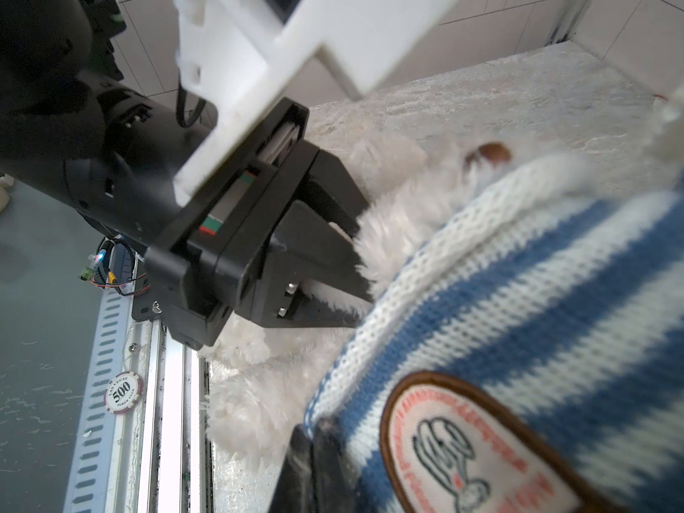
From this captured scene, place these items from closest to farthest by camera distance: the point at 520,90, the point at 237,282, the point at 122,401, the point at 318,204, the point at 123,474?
the point at 237,282 → the point at 318,204 → the point at 123,474 → the point at 122,401 → the point at 520,90

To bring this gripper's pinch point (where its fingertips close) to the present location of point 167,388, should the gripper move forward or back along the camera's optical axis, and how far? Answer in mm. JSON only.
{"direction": "forward", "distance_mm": 190}

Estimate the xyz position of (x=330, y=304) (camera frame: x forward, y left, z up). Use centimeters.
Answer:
(13.4, 0.6, -2.2)

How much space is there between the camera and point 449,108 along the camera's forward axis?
0.527m

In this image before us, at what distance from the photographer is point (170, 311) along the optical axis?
0.089 metres

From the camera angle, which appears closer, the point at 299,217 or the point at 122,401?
the point at 299,217

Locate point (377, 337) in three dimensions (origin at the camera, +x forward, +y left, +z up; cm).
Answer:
(7.6, -0.9, -2.0)

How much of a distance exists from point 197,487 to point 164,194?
26.9 centimetres

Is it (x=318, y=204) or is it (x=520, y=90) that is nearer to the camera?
(x=318, y=204)

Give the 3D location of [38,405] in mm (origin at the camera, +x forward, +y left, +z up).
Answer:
(263, 331, -151)

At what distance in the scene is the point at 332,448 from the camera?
79 mm

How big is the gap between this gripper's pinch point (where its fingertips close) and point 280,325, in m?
0.052

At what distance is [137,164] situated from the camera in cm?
9.5

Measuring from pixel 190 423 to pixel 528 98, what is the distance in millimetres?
659

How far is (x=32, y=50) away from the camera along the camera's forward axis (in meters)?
0.074

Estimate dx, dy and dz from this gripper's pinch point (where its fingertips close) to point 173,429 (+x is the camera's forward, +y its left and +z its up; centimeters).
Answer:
(17.0, 15.5, -10.6)

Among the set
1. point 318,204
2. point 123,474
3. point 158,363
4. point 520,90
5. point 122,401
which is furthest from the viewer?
point 520,90

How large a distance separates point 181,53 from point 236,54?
20 millimetres

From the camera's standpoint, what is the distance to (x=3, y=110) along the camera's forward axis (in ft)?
0.258

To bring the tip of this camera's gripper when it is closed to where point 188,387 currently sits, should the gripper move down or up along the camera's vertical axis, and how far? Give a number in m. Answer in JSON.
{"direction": "down", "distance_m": 0.075}

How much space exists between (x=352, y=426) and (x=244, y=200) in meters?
0.073

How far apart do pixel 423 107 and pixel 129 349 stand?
556mm

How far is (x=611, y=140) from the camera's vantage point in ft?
1.556

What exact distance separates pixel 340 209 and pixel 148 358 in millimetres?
311

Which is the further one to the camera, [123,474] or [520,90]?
[520,90]

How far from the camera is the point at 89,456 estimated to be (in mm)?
242

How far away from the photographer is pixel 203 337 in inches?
3.88
